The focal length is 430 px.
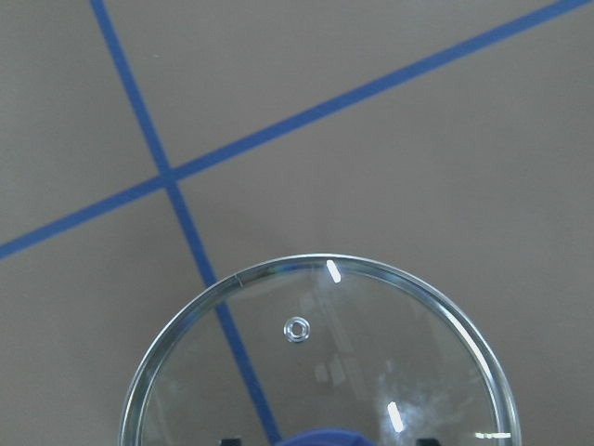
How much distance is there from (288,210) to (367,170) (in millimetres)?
64

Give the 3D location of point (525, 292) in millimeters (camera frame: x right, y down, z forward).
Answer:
(160, 47, 302)

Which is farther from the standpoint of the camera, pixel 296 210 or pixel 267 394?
pixel 296 210

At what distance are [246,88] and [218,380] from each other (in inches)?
8.23

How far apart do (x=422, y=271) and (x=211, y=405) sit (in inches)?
6.71

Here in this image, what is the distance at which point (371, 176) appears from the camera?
1.024 ft

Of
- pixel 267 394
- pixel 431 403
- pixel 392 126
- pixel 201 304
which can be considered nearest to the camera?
pixel 201 304

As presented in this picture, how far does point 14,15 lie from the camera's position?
13.26 inches

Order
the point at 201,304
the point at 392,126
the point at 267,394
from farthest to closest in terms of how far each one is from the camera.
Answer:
the point at 392,126 → the point at 267,394 → the point at 201,304

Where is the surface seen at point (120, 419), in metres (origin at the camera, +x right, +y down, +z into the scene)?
(-0.131, 0.144, 0.318)

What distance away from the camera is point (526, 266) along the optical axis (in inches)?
11.90

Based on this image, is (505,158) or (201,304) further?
(505,158)

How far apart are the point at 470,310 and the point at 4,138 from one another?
374 mm

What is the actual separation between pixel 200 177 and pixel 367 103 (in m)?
0.134

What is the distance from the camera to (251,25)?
32.3 centimetres

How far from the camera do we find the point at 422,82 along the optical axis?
312mm

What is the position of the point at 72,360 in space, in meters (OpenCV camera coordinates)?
(-0.168, 0.102, 0.323)

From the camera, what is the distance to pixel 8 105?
334 mm

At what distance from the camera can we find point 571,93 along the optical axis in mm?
305

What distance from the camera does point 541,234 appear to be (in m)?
0.302

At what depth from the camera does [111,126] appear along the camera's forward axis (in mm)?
328

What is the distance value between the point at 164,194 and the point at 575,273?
30.0cm
